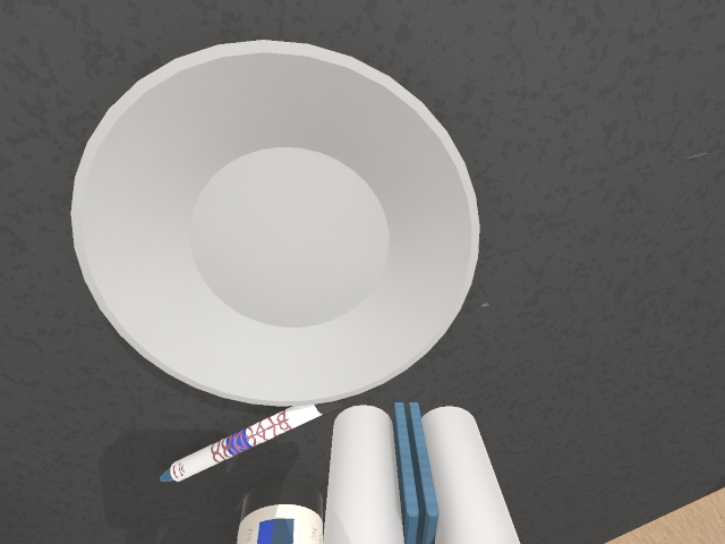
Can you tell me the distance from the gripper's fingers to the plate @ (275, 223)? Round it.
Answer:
4 inches
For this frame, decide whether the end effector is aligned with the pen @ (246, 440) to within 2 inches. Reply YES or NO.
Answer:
NO
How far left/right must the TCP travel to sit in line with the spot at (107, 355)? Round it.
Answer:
left 5 inches
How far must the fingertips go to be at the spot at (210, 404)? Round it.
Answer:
6 inches
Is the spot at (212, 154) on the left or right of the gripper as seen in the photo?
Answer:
left
